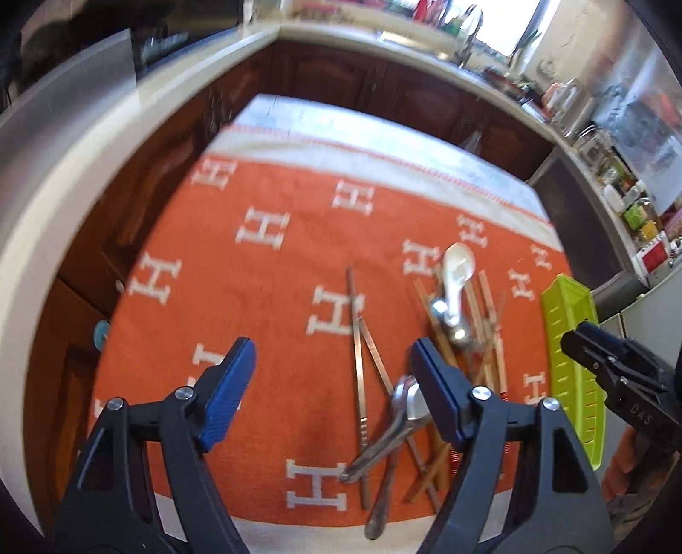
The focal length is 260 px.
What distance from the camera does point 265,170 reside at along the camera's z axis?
0.960ft

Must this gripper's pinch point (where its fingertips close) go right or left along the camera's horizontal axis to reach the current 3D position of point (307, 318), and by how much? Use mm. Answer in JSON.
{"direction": "left", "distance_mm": 22}

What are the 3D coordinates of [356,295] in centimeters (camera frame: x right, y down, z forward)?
(1.9, 2.4, 23.3)

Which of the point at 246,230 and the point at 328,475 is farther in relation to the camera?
the point at 246,230

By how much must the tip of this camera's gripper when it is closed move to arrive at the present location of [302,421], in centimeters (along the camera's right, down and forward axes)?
(-2.3, 7.8, 3.9)

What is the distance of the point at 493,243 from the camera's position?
1.067 feet

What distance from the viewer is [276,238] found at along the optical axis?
24.6cm

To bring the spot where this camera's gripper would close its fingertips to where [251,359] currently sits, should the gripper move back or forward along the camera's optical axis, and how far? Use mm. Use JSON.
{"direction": "back", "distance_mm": 25}

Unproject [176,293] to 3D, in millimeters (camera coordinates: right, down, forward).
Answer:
(-136, 21, 195)

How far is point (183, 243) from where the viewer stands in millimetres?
220

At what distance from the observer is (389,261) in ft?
0.859

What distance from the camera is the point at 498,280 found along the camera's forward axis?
0.948 ft

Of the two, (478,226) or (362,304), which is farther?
(478,226)

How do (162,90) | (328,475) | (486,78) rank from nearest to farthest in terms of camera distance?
(328,475), (162,90), (486,78)

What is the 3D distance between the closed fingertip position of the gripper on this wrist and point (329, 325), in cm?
8.4

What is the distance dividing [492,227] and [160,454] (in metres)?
0.477

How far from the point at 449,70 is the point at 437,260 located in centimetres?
76.6

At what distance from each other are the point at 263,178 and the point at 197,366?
213 millimetres

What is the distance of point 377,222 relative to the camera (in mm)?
286

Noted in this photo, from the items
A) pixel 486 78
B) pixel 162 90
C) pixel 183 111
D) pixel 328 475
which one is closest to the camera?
pixel 328 475

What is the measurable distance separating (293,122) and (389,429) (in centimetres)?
42.3

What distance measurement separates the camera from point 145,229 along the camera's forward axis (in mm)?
296

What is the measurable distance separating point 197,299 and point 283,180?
16.8 centimetres

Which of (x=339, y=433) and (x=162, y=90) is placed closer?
(x=339, y=433)

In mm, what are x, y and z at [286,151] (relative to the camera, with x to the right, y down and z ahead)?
(-64, -155, 321)

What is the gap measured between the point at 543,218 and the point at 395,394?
51.6 centimetres

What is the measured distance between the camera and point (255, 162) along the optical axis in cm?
29.7
